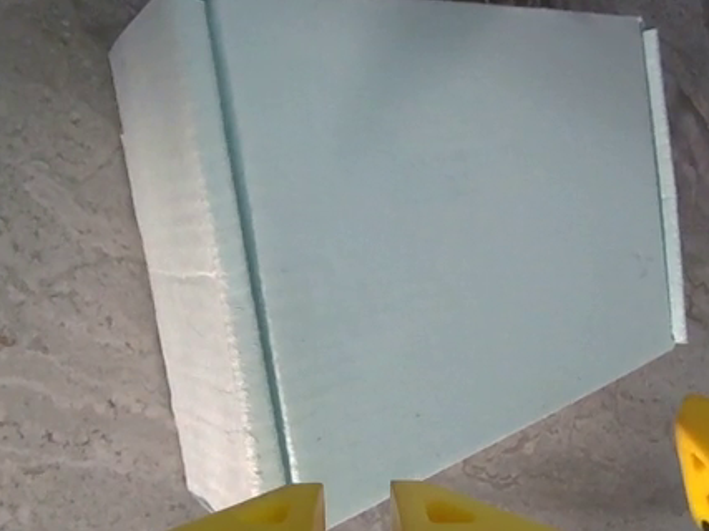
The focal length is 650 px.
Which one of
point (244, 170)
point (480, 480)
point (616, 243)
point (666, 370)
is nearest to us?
point (244, 170)

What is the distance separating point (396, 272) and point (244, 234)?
0.113 ft

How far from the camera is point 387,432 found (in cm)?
13.4

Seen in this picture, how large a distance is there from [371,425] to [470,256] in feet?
0.147

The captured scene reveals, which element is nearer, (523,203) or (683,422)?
(523,203)

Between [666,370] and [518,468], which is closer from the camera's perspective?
[518,468]

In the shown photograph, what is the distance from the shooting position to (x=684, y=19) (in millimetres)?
292

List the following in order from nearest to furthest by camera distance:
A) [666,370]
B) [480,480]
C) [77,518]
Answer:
[77,518] → [480,480] → [666,370]

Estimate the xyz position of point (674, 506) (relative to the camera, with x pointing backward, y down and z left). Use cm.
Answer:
(-28.2, 10.5, -13.9)

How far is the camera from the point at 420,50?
14.1 cm

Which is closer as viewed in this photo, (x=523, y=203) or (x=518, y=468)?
(x=523, y=203)

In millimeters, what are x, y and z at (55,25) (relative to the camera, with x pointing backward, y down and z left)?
(-136, -50, 63)

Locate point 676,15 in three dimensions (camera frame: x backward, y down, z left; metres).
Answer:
(-0.287, -0.110, -0.141)

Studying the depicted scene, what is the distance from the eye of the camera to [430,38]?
0.143 m

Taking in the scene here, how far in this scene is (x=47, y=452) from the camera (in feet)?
0.439

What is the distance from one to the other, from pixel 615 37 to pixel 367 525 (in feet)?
0.506

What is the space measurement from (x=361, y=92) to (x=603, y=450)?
0.186 m

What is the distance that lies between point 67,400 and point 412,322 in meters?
0.075

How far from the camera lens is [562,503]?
0.235m

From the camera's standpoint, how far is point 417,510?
79 mm

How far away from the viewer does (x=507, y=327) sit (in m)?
0.156

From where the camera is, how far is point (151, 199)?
13.5 cm

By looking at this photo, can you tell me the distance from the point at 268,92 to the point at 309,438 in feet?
0.213
